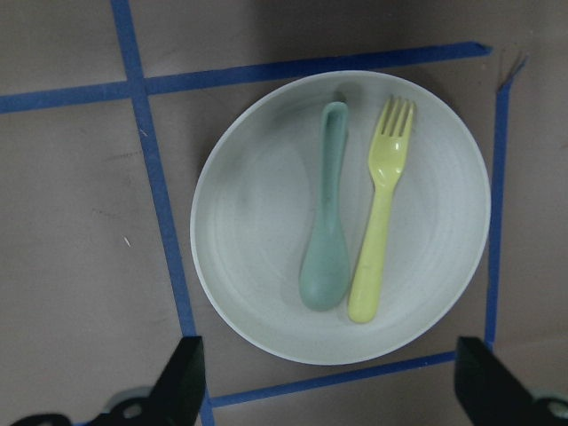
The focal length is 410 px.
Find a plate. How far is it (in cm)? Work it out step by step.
Location: (253, 209)
Endpoints: (191, 217), (489, 217)
Size in the image = 489 - 191 = 298 px
Actual size ≈ 19.8 cm
Distance = focal length * actual size / size in the image = 410 * 19.8 / 298 = 27.2 cm
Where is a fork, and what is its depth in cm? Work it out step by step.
Location: (389, 144)
Endpoints: (356, 321), (398, 98)
Size in the image = sqrt((398 - 356)^2 + (321 - 98)^2) = 227 px
Actual size ≈ 16.0 cm
Distance = focal length * actual size / size in the image = 410 * 16.0 / 227 = 28.9 cm
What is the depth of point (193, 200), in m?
0.276
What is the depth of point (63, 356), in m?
0.296
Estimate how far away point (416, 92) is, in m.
0.257
